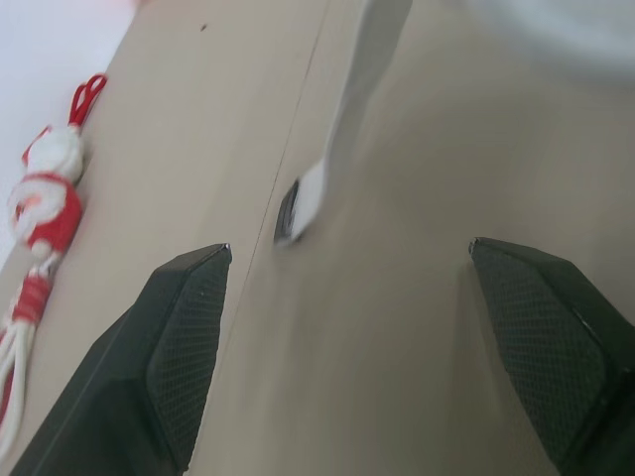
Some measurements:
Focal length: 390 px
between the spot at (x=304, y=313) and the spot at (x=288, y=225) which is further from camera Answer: The spot at (x=288, y=225)
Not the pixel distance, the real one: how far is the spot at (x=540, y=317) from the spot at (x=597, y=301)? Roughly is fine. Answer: 0.01 metres
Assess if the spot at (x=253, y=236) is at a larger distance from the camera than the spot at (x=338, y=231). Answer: Yes
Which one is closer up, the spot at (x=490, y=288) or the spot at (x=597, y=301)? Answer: The spot at (x=597, y=301)
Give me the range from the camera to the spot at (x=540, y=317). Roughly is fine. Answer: 0.07 metres
